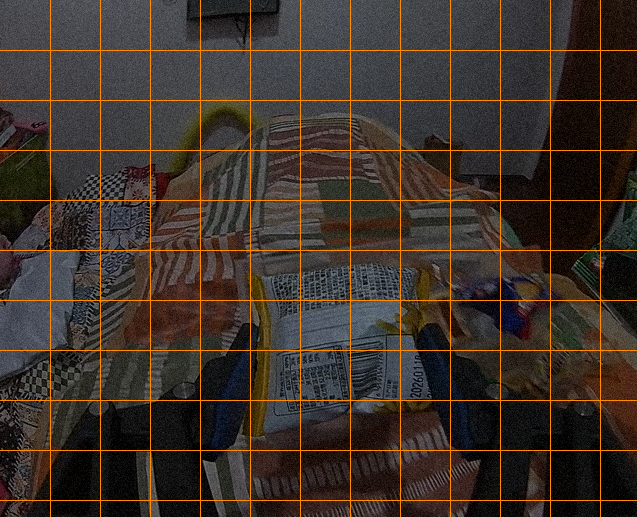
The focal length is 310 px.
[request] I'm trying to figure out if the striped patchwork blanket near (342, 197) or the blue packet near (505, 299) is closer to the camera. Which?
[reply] The blue packet
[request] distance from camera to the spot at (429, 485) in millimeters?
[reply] 169mm
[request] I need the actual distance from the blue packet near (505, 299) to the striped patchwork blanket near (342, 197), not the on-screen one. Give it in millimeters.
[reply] 317mm
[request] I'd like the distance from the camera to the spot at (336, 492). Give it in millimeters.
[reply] 169mm
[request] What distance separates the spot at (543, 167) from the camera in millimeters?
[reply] 1778mm
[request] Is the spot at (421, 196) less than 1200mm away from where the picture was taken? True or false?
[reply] True
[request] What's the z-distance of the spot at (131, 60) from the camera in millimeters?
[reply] 1009mm
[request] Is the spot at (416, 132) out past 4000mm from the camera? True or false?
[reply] False
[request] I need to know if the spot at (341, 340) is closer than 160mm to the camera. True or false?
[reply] True
